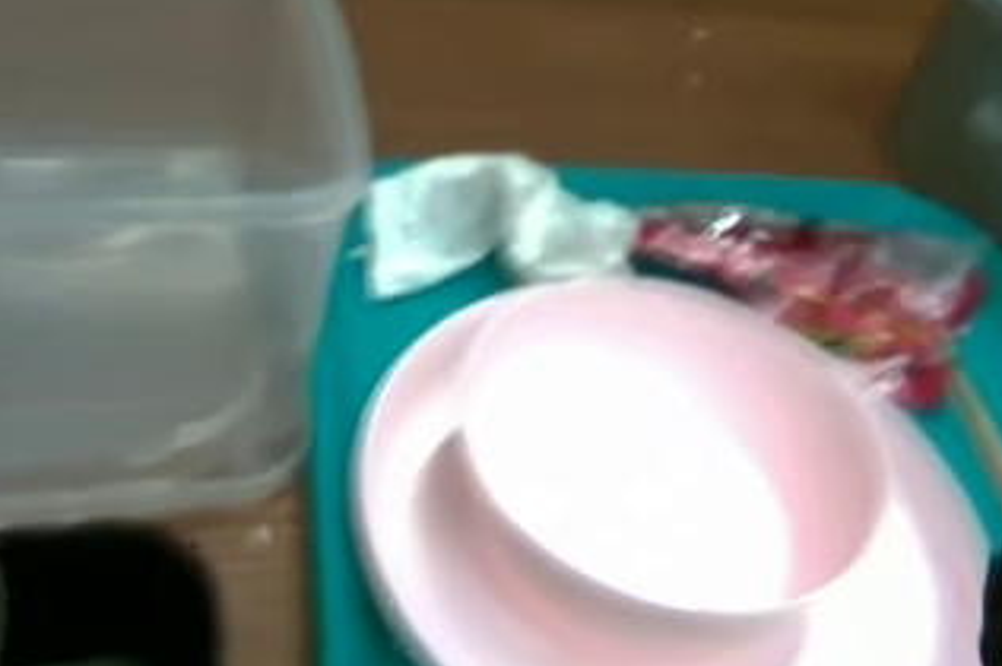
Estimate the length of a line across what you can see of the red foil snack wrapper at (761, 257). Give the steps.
Real span ≈ 12.2 cm
Endpoints: (647, 213), (957, 333)
Apparent span = √((957 - 647)² + (333 - 213)²) = 332 px
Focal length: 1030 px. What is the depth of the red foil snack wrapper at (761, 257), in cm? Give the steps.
Distance from the camera = focal length · real span / apparent span = 1030 · 12.2 / 332 = 37.8 cm
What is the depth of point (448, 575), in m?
0.278
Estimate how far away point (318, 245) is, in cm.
25.8
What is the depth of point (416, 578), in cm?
27.3
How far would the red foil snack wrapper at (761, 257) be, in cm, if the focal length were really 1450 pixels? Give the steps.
Distance from the camera = focal length · real span / apparent span = 1450 · 12.2 / 332 = 53.3 cm
